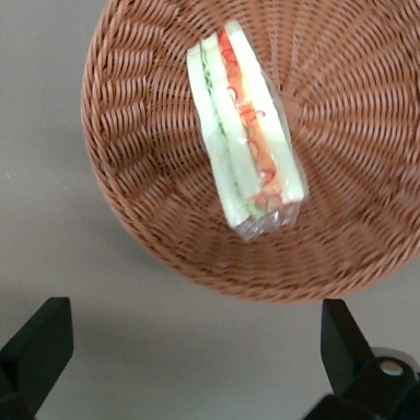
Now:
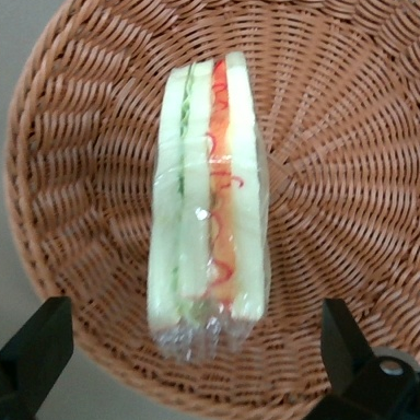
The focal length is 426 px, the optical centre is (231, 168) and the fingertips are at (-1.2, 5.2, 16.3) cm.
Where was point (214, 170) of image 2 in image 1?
[242, 110]
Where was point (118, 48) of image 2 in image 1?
[142, 47]
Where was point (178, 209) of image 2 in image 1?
[225, 144]
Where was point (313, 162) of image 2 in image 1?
[316, 87]
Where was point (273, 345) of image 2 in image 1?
[328, 239]
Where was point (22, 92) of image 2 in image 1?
[86, 101]
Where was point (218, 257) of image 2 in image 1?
[262, 166]
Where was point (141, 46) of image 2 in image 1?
[158, 40]
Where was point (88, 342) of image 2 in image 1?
[189, 271]
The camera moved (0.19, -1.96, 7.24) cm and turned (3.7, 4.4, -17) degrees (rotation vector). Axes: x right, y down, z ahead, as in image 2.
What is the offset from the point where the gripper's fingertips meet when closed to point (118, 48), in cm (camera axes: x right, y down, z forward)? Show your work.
In image 1: (142, 47)
Lens distortion: small
Corrected for the turn = (142, 47) rotated by (-3.7, -4.4, 17) degrees = (145, 49)
Shift in x = 145 − 118 = 27 px
Pixels from centre = 145 − 231 = -86 px
Depth = (focal length × move right − pixels from centre × move ahead) / shift = (426 × 0.19 − (-86) × 7.24) / 27 = (80.94 − (-622.64)) / 27 = 703.58 / 27 = 26.1 cm
Right of the camera = (x − centre x) × depth / focal length = (118 − 231) × 26.1 / 426 = -6.9 cm
Down from the camera = (y − centre y) × depth / focal length = (48 − 168) × 26.1 / 426 = -7.4 cm
Offset = (right, down, depth) − fingertips = (-6.9, -7.4, 26.1) − (-1.2, 5.2, 16.3) = (-5.7, -12.6, 9.8) cm
Between the fingers? no
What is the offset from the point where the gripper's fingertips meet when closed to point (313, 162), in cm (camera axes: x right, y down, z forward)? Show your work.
In image 1: (316, 87)
Lens distortion: small
Corrected for the turn = (316, 87) rotated by (-3.7, -4.4, 17) degrees = (298, 139)
Shift in y = 139 − 162 = -23 px
Pixels from centre = 139 − 168 = -29 px
Depth = (focal length × move down − pixels from centre × move ahead) / shift = (426 × (-1.96) − (-29) × 7.24) / (-23) = (-834.96 − (-209.96)) / (-23) = -625 / (-23) = 27.2 cm
Right of the camera = (x − centre x) × depth / focal length = (313 − 231) × 27.2 / 426 = 5.2 cm
Down from the camera = (y − centre y) × depth / focal length = (162 − 168) × 27.2 / 426 = -0.4 cm
Offset = (right, down, depth) − fingertips = (5.2, -0.4, 27.2) − (-1.2, 5.2, 16.3) = (6.4, -5.6, 10.9) cm
Between the fingers? no
